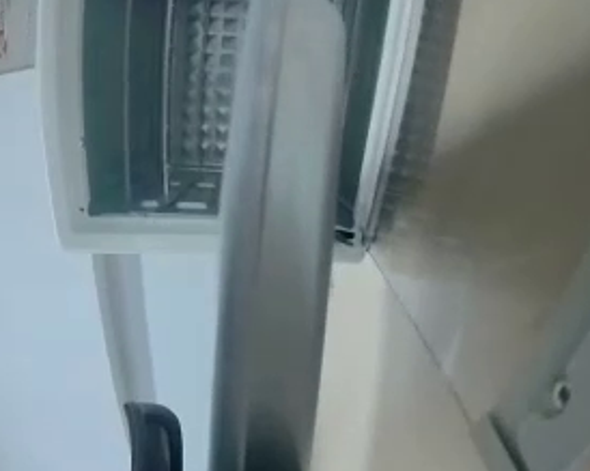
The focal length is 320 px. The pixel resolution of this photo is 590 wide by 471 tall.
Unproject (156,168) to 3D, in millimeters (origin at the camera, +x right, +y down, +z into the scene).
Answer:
(-109, -58, 260)

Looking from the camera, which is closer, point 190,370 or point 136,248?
point 136,248

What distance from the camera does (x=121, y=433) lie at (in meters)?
1.396

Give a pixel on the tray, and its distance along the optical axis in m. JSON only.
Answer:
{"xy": [263, 282], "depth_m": 0.061}

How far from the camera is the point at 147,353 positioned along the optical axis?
143.4 centimetres

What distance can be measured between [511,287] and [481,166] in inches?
2.70

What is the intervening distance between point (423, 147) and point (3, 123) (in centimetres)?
148.1

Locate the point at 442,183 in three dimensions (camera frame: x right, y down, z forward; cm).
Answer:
(9.1, -3.6, 20.5)

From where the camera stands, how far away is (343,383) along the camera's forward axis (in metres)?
0.334

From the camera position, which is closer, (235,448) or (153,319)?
(235,448)

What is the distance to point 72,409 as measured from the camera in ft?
4.328

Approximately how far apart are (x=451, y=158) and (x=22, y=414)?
217.8 cm

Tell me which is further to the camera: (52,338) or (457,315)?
(52,338)

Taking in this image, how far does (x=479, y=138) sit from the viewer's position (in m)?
0.173

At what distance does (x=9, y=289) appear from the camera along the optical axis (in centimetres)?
115.3

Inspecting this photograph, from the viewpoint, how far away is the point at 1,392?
1.240m

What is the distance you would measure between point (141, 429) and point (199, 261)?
0.988m

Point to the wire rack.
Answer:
(212,24)

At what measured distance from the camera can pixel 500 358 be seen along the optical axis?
130mm
